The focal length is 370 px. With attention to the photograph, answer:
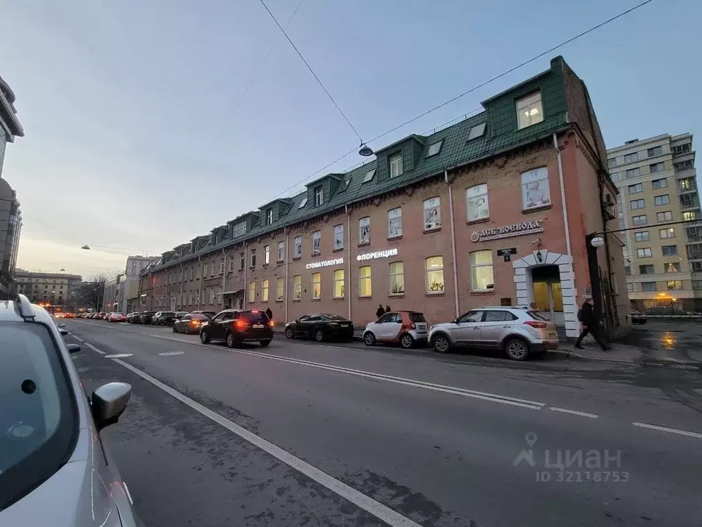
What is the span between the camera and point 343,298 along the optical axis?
2386 cm

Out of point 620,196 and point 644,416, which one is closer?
point 644,416

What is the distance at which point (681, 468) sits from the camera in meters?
3.80

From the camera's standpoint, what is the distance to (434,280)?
19094 mm

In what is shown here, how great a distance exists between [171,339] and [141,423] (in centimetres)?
1528

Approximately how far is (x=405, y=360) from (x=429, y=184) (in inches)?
451

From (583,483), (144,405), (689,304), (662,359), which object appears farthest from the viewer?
(689,304)

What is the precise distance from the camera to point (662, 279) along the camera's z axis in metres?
59.6

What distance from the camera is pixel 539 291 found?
19000mm

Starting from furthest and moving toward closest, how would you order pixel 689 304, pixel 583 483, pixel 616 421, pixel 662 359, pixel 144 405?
pixel 689 304 → pixel 662 359 → pixel 144 405 → pixel 616 421 → pixel 583 483

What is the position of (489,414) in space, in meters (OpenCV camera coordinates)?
(2.11, 2.30, 5.61)

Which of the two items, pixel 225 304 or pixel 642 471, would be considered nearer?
pixel 642 471

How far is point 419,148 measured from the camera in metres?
21.9

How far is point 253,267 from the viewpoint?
109ft

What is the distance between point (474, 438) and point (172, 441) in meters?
3.77

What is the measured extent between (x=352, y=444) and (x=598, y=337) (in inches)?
488

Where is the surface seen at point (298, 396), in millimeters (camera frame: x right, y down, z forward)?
(-950, 2416, 6652)

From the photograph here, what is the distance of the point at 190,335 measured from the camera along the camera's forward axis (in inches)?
901

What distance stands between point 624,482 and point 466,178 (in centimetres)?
1637

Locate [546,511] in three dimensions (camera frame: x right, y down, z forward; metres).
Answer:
(1.61, 2.04, 3.02)

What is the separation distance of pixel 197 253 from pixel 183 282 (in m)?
6.41

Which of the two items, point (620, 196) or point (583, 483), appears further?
point (620, 196)

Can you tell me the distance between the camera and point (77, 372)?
8.05 feet
